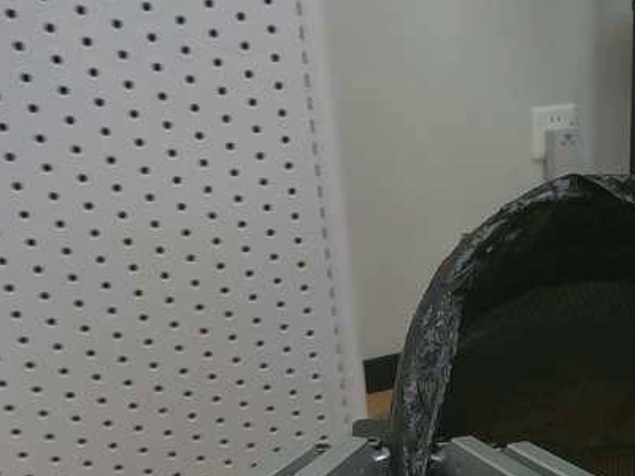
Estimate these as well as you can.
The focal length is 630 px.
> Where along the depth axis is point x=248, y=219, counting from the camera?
Around 39.4 centimetres.
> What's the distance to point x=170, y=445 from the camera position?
Around 40.5 centimetres.
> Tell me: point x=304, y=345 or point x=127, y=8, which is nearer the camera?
Point x=127, y=8.
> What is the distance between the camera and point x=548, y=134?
Around 100.9 centimetres.
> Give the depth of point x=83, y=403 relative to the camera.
Around 38.6 centimetres.
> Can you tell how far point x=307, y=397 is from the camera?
Around 42.4 centimetres.
